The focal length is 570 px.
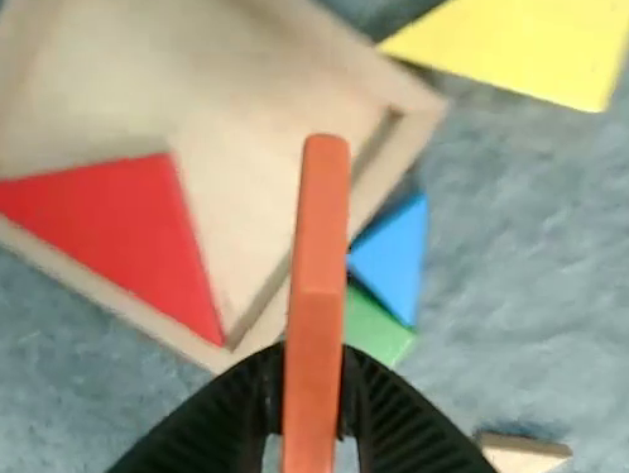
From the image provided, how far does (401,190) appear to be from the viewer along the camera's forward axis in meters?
0.186

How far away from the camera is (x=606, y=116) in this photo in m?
0.175

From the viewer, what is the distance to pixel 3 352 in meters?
0.214

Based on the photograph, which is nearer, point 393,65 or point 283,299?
point 393,65

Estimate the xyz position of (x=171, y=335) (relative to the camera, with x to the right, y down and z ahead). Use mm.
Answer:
(-49, 34, 199)

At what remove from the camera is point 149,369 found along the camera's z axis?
0.698 feet

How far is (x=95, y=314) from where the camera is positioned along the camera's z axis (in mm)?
207

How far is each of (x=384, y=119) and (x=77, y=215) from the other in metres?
0.102

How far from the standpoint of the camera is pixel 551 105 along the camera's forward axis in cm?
17.5

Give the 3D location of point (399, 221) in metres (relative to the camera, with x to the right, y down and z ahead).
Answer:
(0.027, -0.005, 0.180)

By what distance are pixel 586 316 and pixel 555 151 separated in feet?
0.200

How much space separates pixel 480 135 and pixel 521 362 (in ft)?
0.275

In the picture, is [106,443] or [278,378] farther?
[106,443]

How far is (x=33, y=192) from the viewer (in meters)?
0.185

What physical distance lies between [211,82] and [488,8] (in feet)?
0.275

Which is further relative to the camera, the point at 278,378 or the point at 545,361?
the point at 545,361

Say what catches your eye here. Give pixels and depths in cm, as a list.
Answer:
- small pale wooden triangle (521, 455): 20.4 cm
- large yellow triangle (547, 13): 16.0 cm
- tray (178, 90): 17.9 cm

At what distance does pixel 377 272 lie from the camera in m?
0.186
